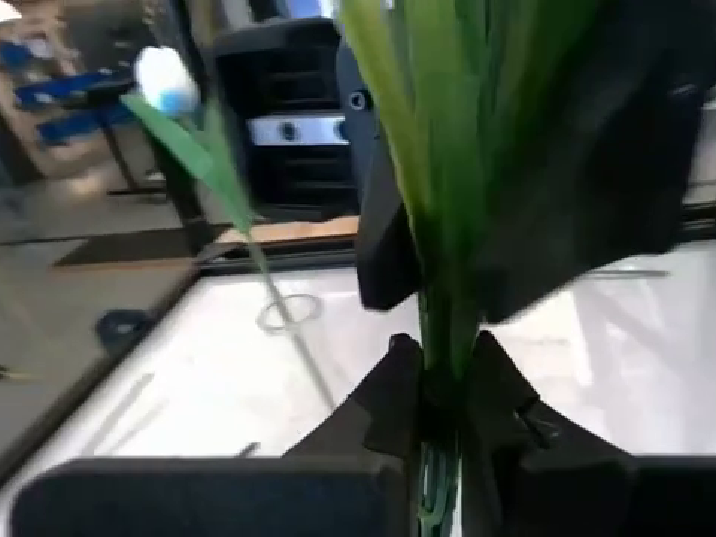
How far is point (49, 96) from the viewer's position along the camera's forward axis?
394.5 cm

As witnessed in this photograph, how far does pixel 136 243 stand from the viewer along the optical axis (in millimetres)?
3412

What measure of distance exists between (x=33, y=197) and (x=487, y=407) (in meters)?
4.920

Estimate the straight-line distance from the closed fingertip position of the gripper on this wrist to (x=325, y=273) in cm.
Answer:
58.4

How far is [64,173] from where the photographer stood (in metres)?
4.261

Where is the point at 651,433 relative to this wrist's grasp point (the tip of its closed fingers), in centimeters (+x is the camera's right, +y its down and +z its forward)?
(21.1, 10.8, 25.0)

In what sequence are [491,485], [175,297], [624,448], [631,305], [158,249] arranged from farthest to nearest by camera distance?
1. [158,249]
2. [175,297]
3. [631,305]
4. [624,448]
5. [491,485]

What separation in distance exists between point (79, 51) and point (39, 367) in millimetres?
2718

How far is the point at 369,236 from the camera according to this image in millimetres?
74

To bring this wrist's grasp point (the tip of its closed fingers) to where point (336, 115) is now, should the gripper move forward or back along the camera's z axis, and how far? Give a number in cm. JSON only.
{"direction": "forward", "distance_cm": 4.1}

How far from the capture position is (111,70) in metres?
3.951

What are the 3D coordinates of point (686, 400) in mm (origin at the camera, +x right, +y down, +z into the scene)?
(270, 108, 377)

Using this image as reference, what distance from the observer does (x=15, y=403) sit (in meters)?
2.054

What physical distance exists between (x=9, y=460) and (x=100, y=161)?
15.079 feet

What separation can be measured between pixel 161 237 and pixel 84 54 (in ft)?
5.494

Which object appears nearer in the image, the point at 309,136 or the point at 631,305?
the point at 309,136

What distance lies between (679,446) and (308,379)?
1.085ft

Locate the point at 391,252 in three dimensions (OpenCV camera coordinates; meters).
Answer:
(0.005, -0.002, 0.073)

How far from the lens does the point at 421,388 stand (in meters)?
0.085

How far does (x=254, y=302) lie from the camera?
26.13 inches

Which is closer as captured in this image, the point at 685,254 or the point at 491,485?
the point at 491,485

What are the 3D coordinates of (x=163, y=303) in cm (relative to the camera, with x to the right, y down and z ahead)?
(-26.7, 4.8, 67.9)

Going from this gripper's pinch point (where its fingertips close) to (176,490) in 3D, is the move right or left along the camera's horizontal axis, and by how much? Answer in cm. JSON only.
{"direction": "left", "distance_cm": 2.9}

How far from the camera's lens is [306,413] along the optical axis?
45.7 cm

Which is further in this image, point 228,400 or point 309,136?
point 228,400

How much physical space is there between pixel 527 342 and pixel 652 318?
0.130 metres

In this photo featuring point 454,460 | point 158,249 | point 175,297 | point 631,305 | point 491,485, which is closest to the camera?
point 491,485
